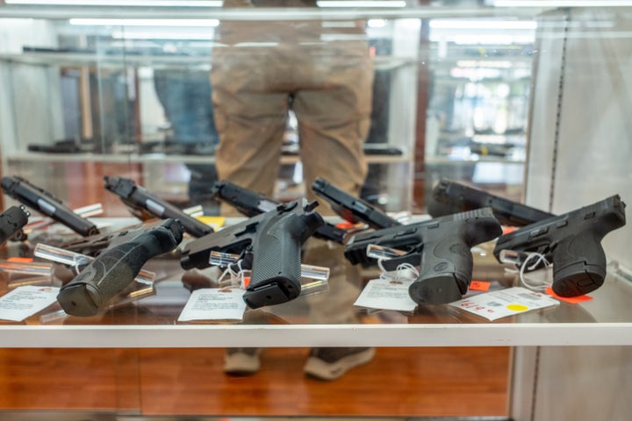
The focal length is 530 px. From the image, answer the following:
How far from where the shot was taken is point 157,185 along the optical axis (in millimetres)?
1872

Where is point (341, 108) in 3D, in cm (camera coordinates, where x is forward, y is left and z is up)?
(131, -6, 25)

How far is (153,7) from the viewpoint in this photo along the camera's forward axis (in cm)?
104

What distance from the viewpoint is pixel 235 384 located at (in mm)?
1329

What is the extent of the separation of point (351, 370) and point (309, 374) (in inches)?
4.5

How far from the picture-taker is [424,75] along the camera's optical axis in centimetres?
196

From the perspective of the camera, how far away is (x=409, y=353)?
1494 millimetres

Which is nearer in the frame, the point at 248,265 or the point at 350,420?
the point at 248,265

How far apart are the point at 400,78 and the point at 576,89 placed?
1.08m

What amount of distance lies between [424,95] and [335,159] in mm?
858

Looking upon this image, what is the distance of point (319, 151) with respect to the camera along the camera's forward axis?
1.33m

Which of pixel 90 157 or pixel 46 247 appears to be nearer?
pixel 46 247

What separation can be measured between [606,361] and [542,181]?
0.39 meters

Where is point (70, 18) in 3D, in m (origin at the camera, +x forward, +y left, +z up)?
(1.08, 0.51, 0.40)

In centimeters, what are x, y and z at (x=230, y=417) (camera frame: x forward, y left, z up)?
(114, 19, -45)

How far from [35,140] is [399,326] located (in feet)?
5.55

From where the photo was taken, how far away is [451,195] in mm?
935

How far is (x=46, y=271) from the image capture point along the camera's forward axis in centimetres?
79

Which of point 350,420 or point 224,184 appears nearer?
point 224,184

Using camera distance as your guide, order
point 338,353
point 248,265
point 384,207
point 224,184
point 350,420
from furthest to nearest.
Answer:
point 384,207 → point 338,353 → point 350,420 → point 224,184 → point 248,265

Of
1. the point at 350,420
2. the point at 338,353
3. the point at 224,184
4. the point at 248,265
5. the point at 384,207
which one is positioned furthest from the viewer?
the point at 384,207

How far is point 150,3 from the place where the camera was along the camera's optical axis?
1.02 meters

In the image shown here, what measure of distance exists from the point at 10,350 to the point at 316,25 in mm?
1225
